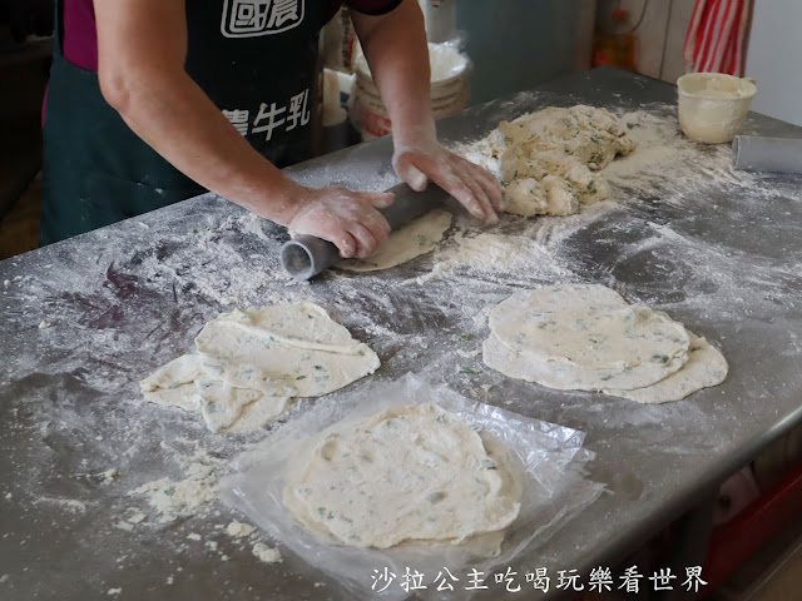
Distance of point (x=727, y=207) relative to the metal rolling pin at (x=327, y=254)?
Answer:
Straight line: 0.50 metres.
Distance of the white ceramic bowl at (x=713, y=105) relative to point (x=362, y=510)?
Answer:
Straight line: 0.85 metres.
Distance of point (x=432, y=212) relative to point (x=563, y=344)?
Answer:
Straight line: 0.33 metres.
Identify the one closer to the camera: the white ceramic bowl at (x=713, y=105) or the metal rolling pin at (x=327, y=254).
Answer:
The metal rolling pin, it seems.
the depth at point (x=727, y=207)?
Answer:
It's roughly 1.58 metres from the lens.
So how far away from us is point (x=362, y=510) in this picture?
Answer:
That's 1.12 metres.
